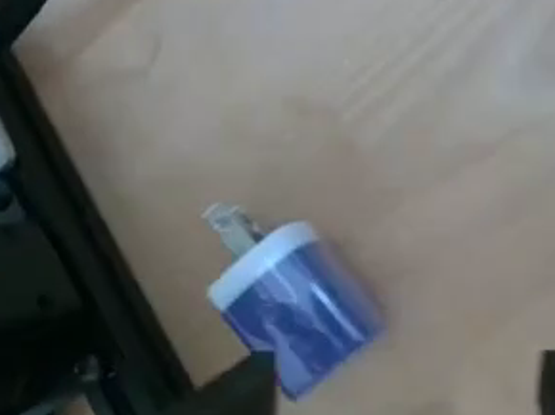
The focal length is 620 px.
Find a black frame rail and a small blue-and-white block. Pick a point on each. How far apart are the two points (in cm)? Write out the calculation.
Black frame rail: at (94, 295), depth ≈ 15.0 cm
Small blue-and-white block: at (291, 310), depth ≈ 16.2 cm
Gap in the image plane ≈ 4.7 cm
Depth gap = 16.2 - 15.0 = 1.2 cm
Distance = √(gap in the image plane² + depth gap²) = √(4.7² + 1.2²) = 4.9 cm
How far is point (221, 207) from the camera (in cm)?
18.5
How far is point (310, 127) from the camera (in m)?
0.17
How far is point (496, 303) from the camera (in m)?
0.16
